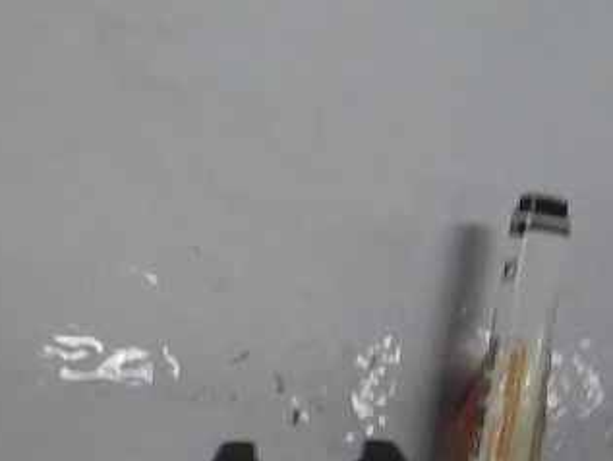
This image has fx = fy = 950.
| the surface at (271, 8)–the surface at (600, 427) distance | 16.5 cm |
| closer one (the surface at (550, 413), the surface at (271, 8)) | the surface at (271, 8) |
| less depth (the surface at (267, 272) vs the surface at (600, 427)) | the surface at (267, 272) |
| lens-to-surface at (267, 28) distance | 25.3 cm |
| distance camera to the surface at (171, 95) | 24.2 cm |
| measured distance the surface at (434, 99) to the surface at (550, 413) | 10.3 cm |
